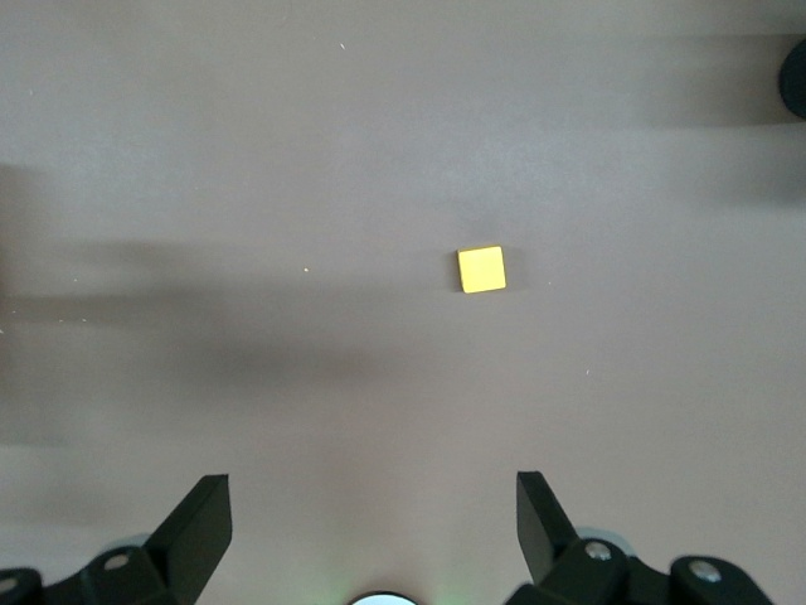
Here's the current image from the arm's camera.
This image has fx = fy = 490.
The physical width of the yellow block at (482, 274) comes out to 5.0 cm.
